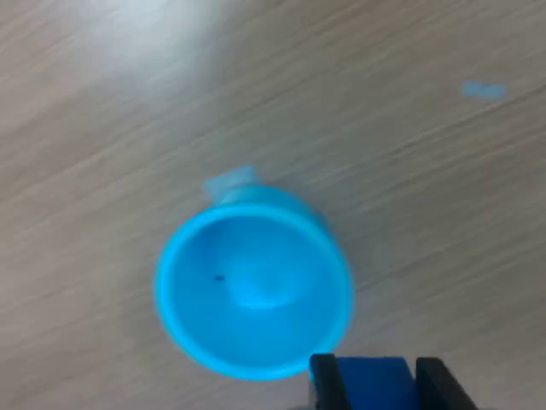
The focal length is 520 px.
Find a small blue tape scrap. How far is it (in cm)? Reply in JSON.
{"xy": [480, 90], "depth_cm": 30.5}
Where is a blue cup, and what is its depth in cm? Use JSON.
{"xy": [254, 289], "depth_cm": 33.8}
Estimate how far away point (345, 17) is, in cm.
29.7
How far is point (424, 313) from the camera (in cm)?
34.5
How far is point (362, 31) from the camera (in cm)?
29.9
